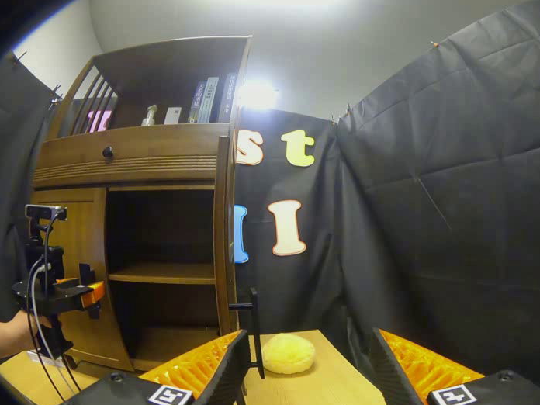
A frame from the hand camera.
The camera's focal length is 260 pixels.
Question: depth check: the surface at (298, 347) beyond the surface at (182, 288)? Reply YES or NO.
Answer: NO

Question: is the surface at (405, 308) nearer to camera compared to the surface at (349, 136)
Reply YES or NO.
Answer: YES

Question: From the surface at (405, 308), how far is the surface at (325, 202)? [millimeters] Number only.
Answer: 814

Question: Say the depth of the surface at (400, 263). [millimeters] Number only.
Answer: 790

